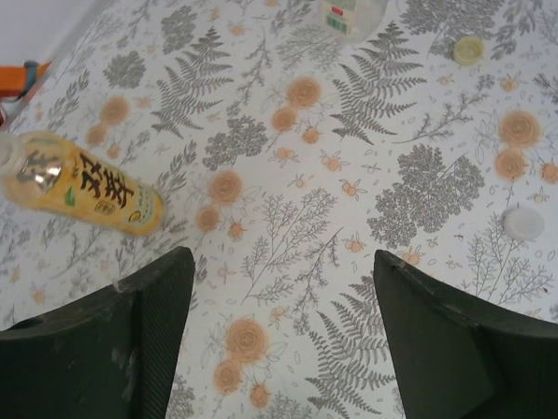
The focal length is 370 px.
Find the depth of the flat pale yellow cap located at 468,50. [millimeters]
408 mm.
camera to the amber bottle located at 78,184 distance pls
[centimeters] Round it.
29 cm.
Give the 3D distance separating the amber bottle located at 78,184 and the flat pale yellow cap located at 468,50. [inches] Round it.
17 in.
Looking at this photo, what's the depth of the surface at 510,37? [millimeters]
407 mm.
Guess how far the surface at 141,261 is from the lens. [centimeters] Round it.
43 cm.
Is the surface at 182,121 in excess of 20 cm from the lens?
Yes.
